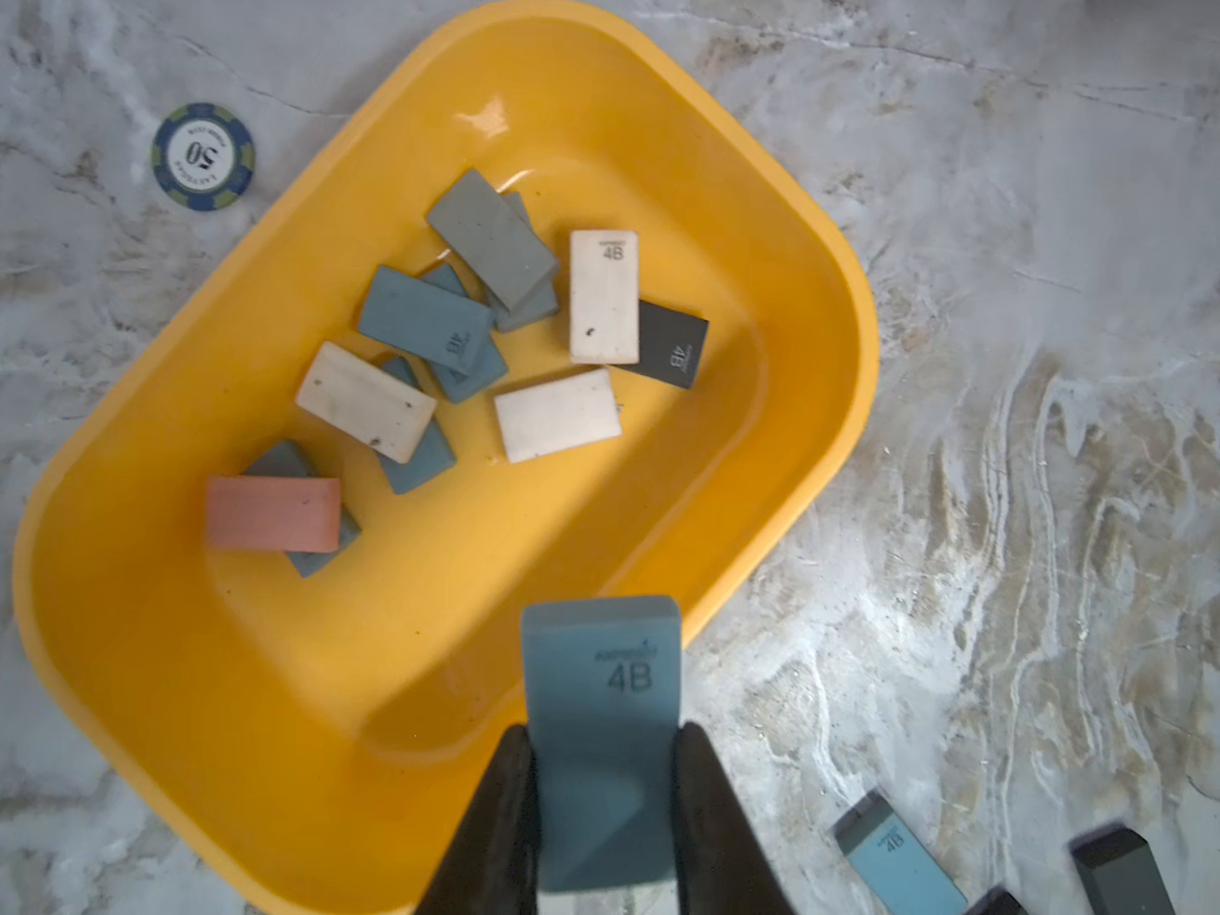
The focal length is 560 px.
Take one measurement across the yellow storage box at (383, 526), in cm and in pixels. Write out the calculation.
Actual size ≈ 24.3 cm
Edges: (138, 792), (748, 134)
Size in the image = √((748 − 138)² + (792 − 134)²) = 897 px
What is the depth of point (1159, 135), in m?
0.223
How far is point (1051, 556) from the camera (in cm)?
22.3
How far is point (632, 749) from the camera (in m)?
0.086
